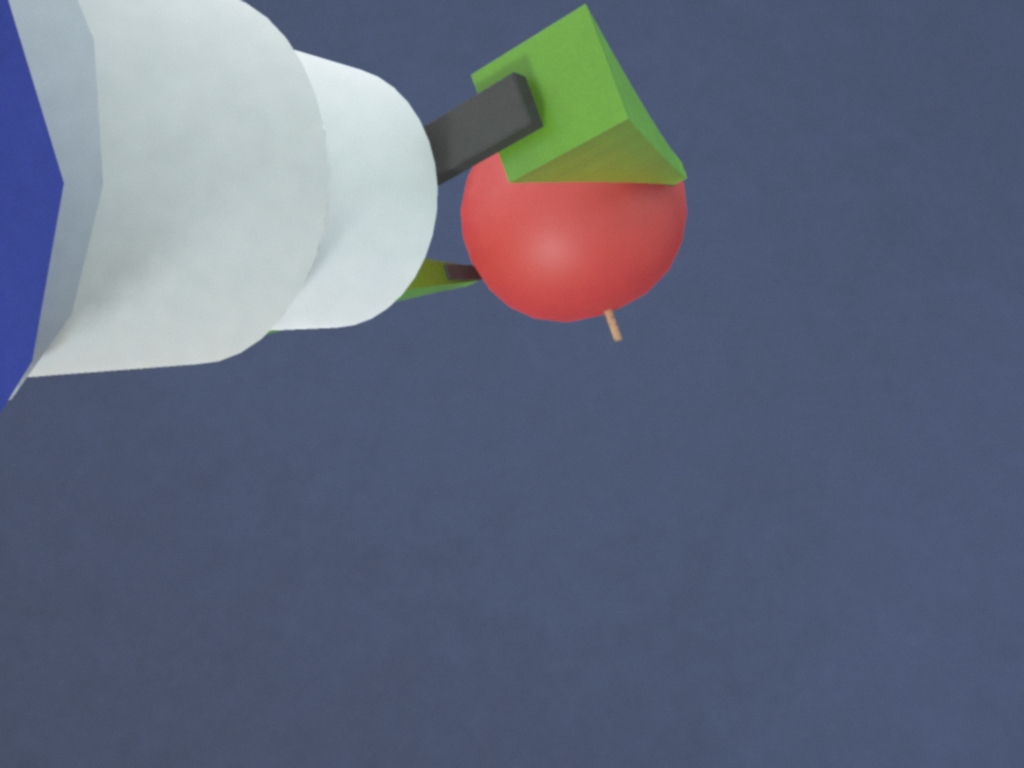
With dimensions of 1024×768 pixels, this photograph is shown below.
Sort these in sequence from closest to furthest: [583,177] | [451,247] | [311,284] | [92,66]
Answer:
[92,66] < [311,284] < [583,177] < [451,247]

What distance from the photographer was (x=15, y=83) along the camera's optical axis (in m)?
0.096

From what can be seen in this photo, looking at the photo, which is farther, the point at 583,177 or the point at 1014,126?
the point at 1014,126

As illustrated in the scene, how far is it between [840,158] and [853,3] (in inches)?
13.41

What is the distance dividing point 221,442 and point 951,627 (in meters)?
0.965

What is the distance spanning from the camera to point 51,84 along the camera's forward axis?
12.3cm

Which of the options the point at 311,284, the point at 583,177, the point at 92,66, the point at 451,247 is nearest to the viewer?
the point at 92,66

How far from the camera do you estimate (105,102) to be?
13.6cm

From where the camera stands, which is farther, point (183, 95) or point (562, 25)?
point (562, 25)

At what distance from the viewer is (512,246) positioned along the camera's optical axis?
30.6 centimetres

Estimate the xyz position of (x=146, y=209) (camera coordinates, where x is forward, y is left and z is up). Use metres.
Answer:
(0.143, 0.051, 0.024)

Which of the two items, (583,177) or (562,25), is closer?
(562,25)

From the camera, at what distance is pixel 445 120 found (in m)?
0.216

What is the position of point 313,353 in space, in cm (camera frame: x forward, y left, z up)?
(144.9, 28.0, 4.3)

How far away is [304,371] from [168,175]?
1313 millimetres

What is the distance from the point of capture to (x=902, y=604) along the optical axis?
127.3cm

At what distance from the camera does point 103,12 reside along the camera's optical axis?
0.140m

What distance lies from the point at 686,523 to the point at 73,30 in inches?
49.27

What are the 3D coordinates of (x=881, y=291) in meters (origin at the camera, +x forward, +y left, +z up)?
(1.482, -0.533, 0.133)

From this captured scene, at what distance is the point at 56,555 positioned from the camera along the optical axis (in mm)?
1318

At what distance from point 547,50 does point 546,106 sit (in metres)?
0.011

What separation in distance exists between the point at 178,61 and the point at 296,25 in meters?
1.718

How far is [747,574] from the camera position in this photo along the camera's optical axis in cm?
129.3
